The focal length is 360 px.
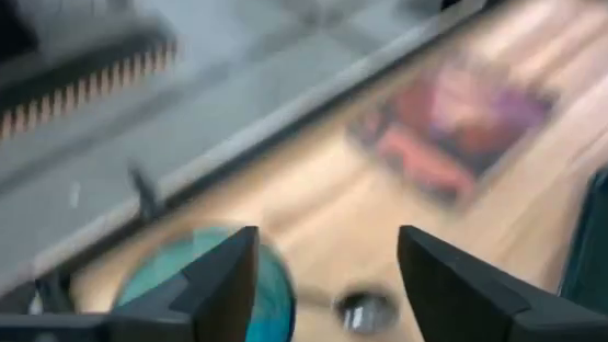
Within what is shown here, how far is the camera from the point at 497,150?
0.409 metres

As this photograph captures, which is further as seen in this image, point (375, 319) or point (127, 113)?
point (127, 113)

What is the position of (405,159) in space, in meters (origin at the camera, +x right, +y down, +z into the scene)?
(0.117, -0.013, 0.411)

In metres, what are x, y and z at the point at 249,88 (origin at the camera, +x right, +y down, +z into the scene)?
(-0.280, -0.421, 1.818)

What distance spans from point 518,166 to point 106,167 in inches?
63.78

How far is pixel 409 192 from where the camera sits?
0.386 m

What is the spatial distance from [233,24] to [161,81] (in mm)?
614

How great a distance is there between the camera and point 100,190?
4.885 ft

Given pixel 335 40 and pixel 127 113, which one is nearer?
pixel 127 113

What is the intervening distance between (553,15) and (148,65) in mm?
1970

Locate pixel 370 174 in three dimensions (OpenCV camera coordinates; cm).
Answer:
(7.6, 0.5, 40.7)

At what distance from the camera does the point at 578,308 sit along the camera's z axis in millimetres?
61

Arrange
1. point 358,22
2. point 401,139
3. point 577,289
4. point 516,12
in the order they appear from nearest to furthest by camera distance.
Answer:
1. point 577,289
2. point 401,139
3. point 516,12
4. point 358,22

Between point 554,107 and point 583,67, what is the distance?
0.332 feet

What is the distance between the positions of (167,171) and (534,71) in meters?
1.377

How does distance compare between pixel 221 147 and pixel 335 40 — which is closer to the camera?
pixel 221 147

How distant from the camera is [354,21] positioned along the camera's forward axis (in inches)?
83.39

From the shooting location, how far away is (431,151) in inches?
16.35

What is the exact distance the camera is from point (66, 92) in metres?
1.935

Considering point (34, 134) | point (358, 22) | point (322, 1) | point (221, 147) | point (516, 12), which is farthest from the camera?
point (322, 1)

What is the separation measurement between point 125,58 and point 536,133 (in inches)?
87.21

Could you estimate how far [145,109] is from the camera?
1.786 m

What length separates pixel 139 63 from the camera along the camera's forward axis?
2.044 m
